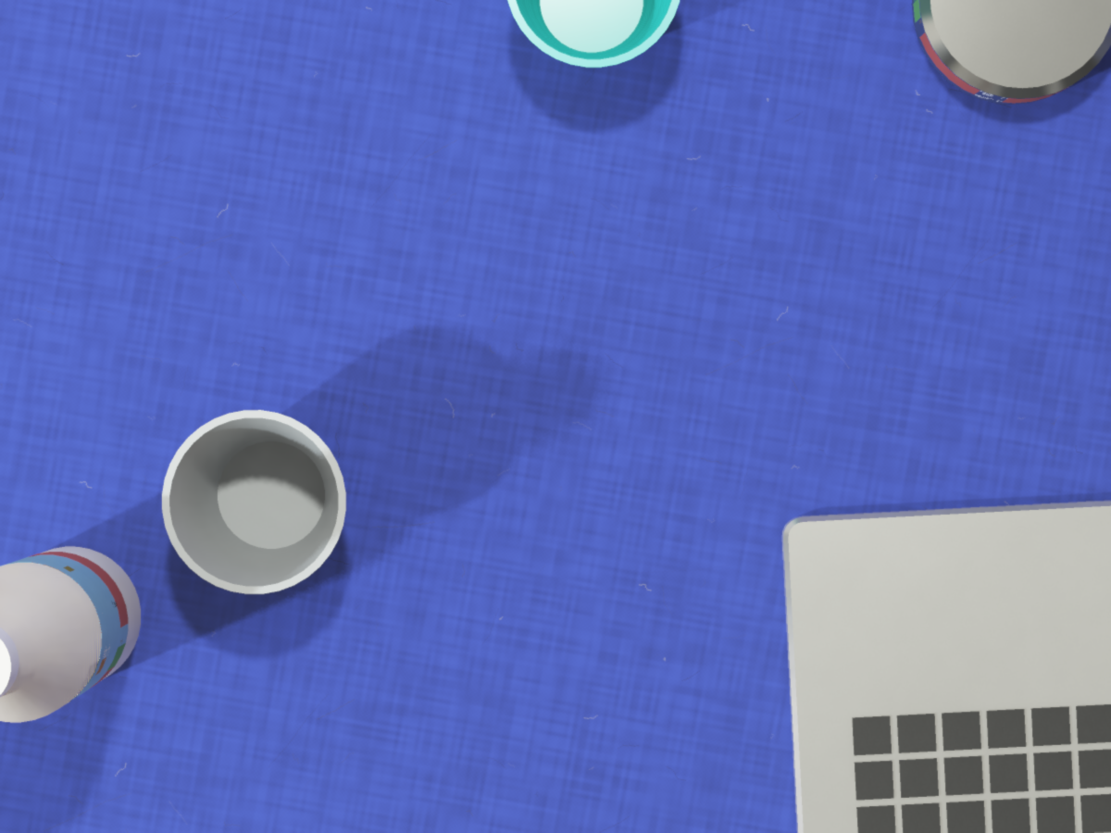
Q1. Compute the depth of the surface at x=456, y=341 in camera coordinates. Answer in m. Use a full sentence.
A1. Looking through the camera, the surface at x=456, y=341 is about 1.32 m away.

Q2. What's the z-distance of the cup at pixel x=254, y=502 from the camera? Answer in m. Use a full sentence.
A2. From the lens, the cup at pixel x=254, y=502 is about 1.31 m away.

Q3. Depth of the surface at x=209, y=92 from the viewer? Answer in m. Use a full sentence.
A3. The surface at x=209, y=92 has a depth from the camera of 1.32 m.

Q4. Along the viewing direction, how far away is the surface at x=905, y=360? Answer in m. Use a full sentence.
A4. The surface at x=905, y=360 is at a depth of 1.32 m.

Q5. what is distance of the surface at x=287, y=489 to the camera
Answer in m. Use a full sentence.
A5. The surface at x=287, y=489 lies at roughly 1.31 m from the camera.

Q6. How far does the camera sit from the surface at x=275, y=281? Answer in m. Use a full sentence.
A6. The surface at x=275, y=281 is at a depth of 1.32 m.

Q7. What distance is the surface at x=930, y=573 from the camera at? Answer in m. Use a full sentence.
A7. Seen from the camera, the surface at x=930, y=573 lies at a depth of 1.31 m.

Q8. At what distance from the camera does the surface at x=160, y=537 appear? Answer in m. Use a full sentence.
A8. The distance between the lens and the surface at x=160, y=537 is 1.32 m.

